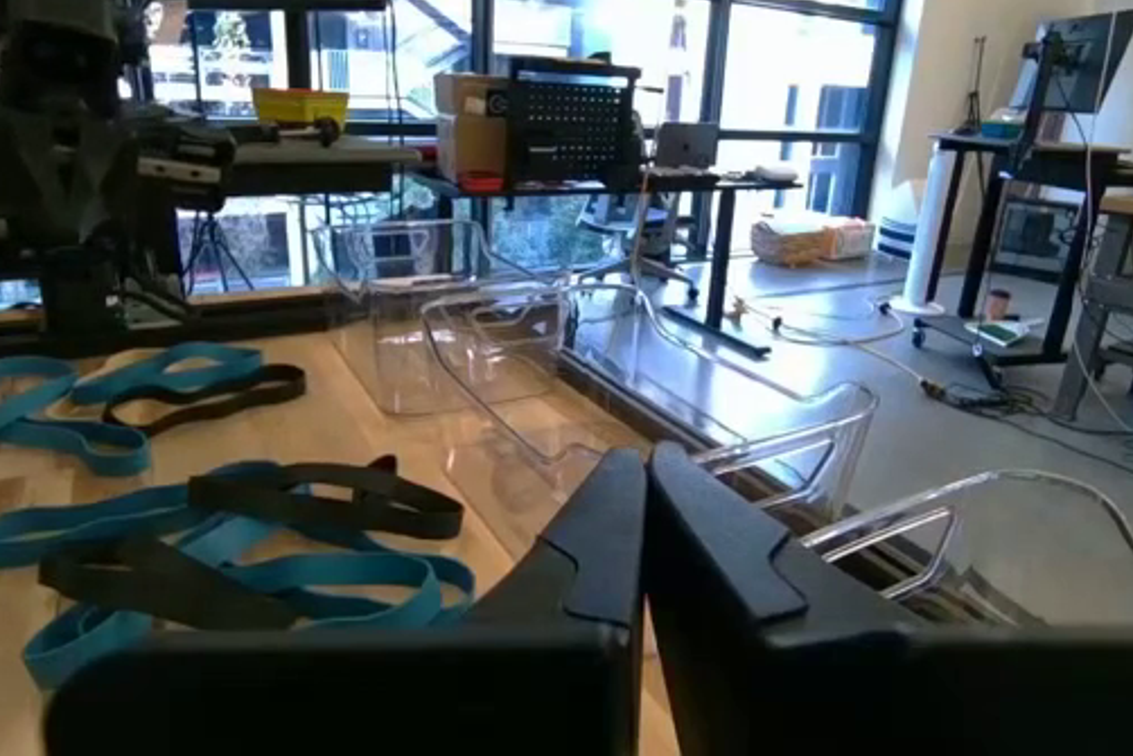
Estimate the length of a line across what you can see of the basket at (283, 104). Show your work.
Real span ~ 15.8 cm
Edge pixels: (255, 105), (345, 109)
Span in the image = sqrt((345 - 255)**2 + (109 - 105)**2) = 90 px
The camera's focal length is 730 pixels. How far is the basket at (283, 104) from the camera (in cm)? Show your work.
Distance = focal length * real span / span in the image = 730 * 15.8 / 90 = 128.2 cm
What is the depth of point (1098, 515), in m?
2.161
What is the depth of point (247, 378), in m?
0.592
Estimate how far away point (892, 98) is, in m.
5.291
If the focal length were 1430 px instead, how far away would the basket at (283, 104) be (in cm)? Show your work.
Distance = focal length * real span / span in the image = 1430 * 15.8 / 90 = 251.0 cm
